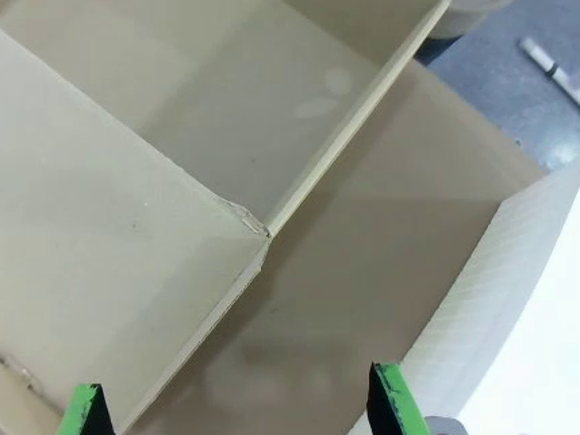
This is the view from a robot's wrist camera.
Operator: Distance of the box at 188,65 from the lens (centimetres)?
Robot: 38.2 cm
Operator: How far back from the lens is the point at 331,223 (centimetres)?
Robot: 37.6 cm
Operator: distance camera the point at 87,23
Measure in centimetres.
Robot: 37.4 cm
